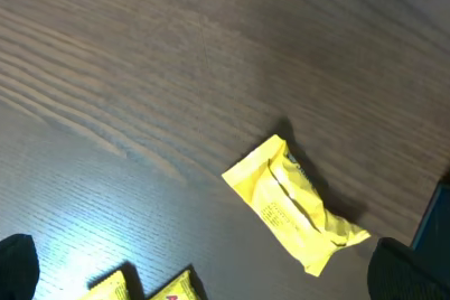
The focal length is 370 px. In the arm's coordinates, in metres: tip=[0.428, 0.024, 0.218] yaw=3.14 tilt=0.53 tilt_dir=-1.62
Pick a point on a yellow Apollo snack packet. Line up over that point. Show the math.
Yellow Apollo snack packet: pixel (266, 177)
Spot straight below the gripper: (193, 184)
Offset right in the image ≈ 0.058 m
Offset up in the image ≈ 0.008 m
Image right, in the arm's axes = (cos(yaw), sin(yaw)) = (cos(3.14), sin(3.14)) = (-1.000, 0.002)
Image up, in the arm's axes = (-sin(yaw), cos(yaw)) = (-0.002, -1.000)
Move = offset right × image right + offset up × image up = 0.058 × (-1.000, 0.002) + 0.008 × (-0.002, -1.000) = (-0.058, -0.008) m
Target = tip + move = (0.428, 0.024) + (-0.058, -0.008) = (0.370, 0.016) m
Distance to move = √((-0.058)² + (-0.008)²) = 0.059 m
Already lined up (within 0.02 m)? 0.059 ≥ 0.02, so no
